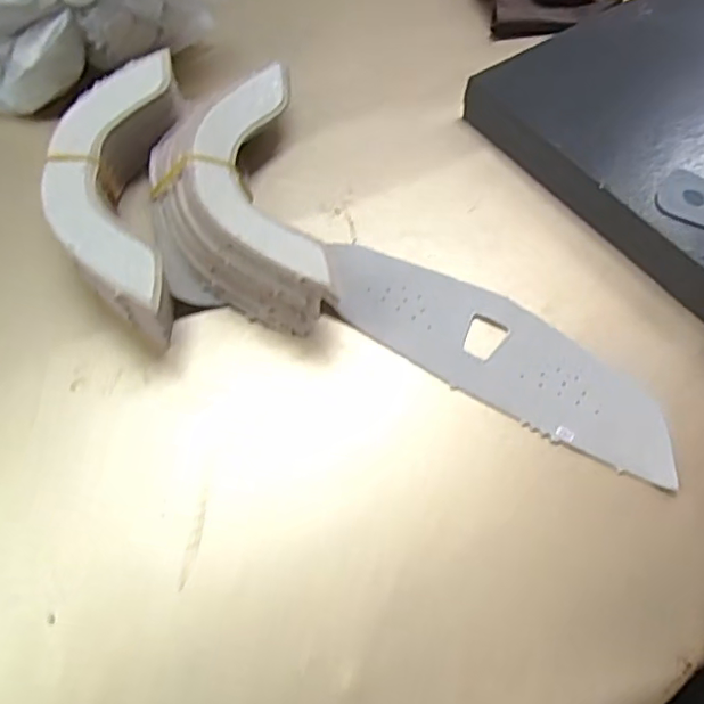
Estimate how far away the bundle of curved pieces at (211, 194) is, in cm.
31.9
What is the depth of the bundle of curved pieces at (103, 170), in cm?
31.4
